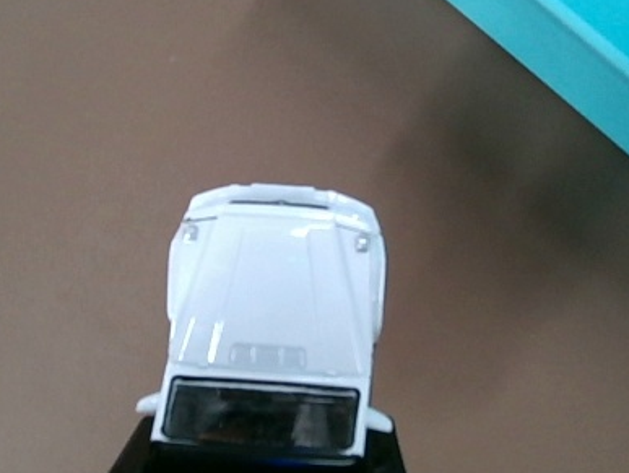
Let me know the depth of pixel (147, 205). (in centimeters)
30.4

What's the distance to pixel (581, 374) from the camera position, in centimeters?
29.8

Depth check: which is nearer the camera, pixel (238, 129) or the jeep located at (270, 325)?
jeep located at (270, 325)

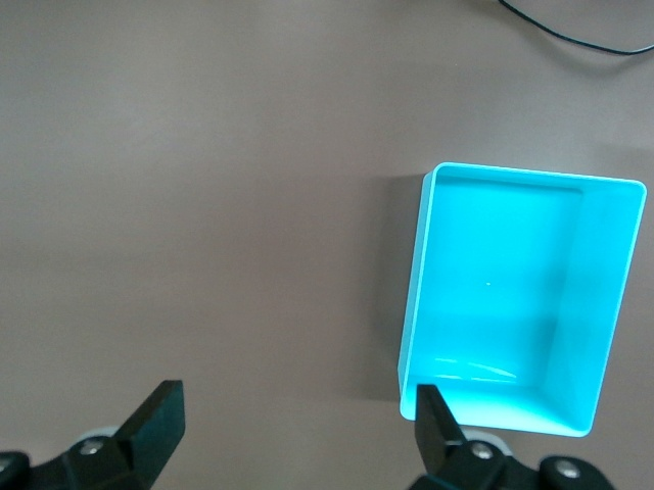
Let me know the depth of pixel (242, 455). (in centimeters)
62.6

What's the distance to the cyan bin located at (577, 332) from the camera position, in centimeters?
53.2

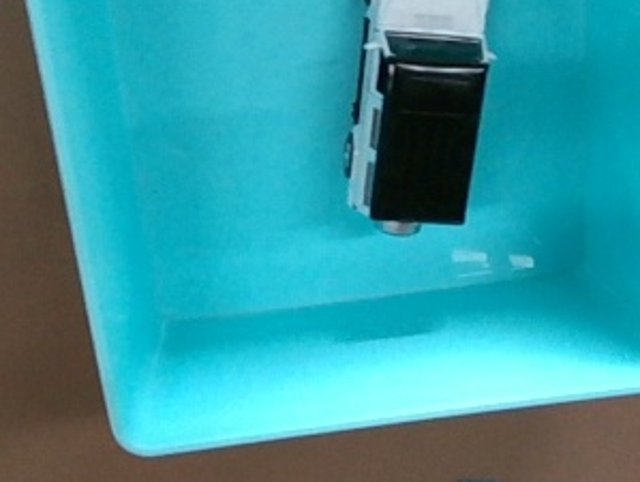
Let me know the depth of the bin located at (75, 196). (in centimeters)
29.6

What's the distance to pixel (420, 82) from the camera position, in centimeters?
34.2

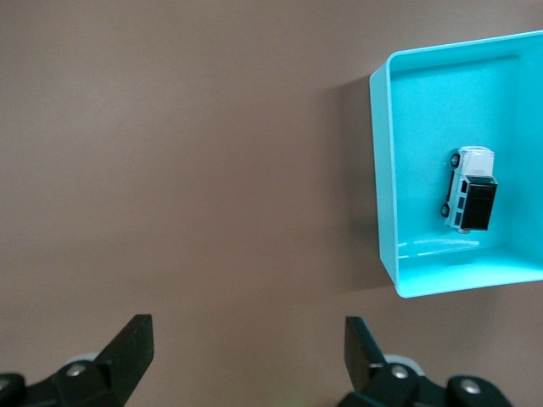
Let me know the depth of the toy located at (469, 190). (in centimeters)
47.0

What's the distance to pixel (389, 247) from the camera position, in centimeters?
47.7

